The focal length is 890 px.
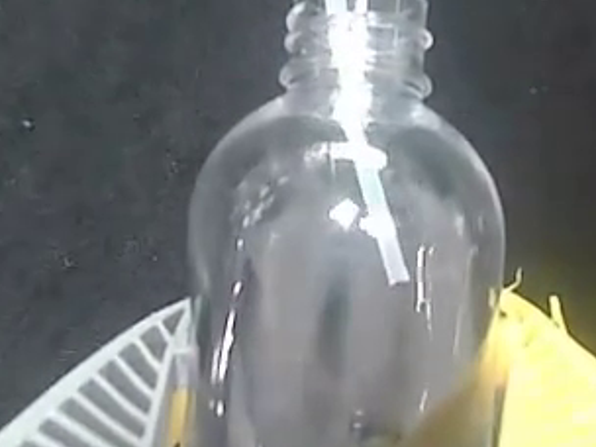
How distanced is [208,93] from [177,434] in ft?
0.212

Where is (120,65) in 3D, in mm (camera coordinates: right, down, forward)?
(-30, -27, 152)

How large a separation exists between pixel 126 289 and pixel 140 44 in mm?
43

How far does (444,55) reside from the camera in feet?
0.479

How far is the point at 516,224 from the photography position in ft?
0.494

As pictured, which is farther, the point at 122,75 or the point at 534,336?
the point at 122,75

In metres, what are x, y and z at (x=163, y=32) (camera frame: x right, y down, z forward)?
(-0.023, -0.032, 0.150)

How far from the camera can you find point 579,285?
0.496ft

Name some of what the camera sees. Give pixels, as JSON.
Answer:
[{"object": "open-necked bottle", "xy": [344, 226]}]

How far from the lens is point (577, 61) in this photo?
14.4 centimetres

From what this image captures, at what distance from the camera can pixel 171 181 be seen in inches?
6.11

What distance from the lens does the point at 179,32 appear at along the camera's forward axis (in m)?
0.150

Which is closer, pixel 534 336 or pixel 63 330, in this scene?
pixel 534 336

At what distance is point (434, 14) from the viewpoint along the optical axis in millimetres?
145

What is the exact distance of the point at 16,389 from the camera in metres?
0.165
